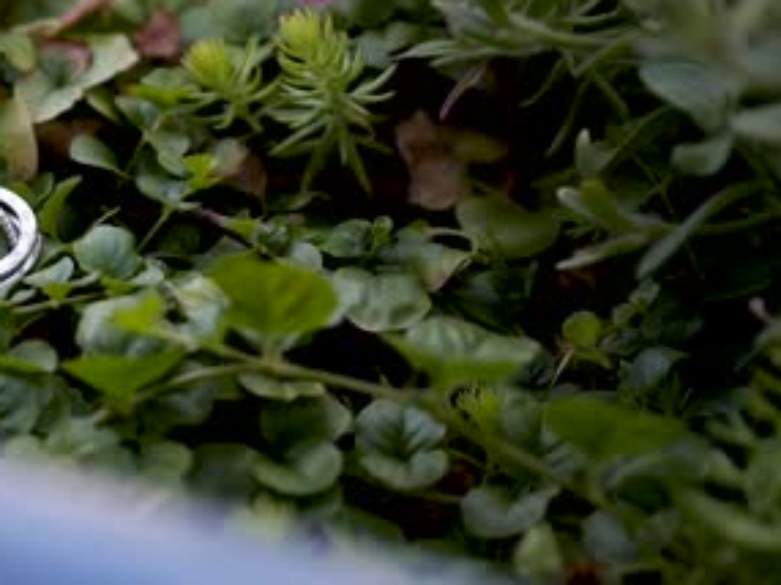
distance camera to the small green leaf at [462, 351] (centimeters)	30
